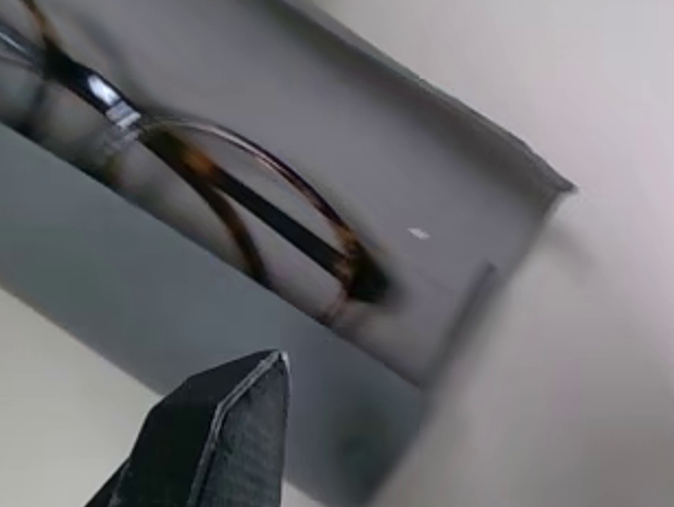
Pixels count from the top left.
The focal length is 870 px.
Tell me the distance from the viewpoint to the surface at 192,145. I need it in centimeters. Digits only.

20

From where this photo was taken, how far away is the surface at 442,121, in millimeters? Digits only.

215

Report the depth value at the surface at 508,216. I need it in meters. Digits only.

0.21

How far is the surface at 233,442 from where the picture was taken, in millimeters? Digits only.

77

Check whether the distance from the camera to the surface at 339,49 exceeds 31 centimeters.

No

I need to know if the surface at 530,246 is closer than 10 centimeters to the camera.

No

